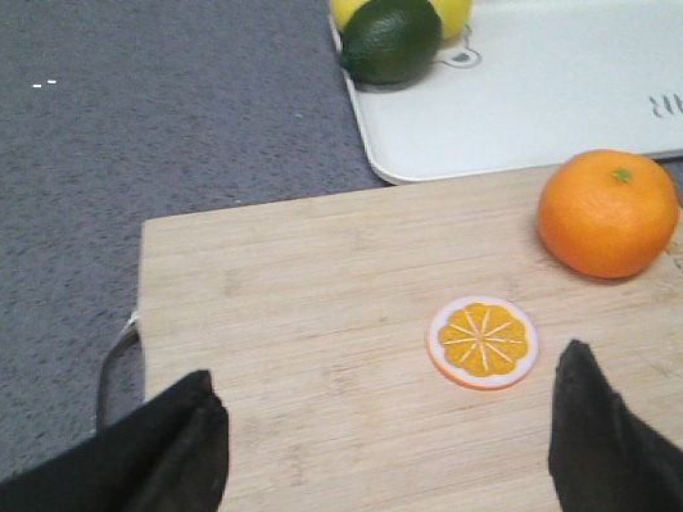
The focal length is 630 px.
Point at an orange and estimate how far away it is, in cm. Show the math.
Position in the image: (610, 204)
Edge pixels: (539, 200), (674, 227)
Apparent size = √((674 - 539)² + (227 - 200)²) = 138 px
Actual size ≈ 7.1 cm
Depth = focal length · actual size / apparent size = 630 · 7.1 / 138 = 32.4 cm
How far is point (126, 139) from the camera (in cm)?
45.3
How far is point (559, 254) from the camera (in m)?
0.35
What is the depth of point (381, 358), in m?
0.32
